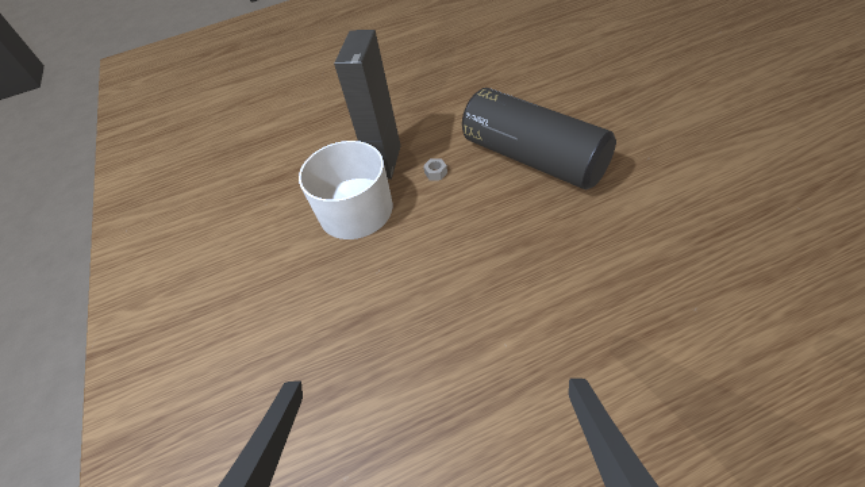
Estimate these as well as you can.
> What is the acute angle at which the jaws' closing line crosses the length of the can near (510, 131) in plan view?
around 39 deg
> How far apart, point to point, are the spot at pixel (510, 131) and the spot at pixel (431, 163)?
around 8.1 cm
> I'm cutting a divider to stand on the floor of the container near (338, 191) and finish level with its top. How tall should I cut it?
around 4.4 cm
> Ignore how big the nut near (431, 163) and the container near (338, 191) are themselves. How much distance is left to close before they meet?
around 4.0 cm
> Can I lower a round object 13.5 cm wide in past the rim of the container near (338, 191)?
no
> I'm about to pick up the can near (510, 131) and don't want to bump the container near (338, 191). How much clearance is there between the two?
around 8.8 cm
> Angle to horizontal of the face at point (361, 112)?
around 90 deg
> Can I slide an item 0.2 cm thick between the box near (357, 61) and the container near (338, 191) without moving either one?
yes
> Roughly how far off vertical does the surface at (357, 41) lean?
around 90 deg
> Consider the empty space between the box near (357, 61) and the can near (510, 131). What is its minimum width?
around 6.5 cm
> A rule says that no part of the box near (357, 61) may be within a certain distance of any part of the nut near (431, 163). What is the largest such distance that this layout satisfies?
around 3.1 cm
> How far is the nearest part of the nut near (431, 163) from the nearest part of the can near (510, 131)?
around 3.2 cm
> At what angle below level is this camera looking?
around 52 deg
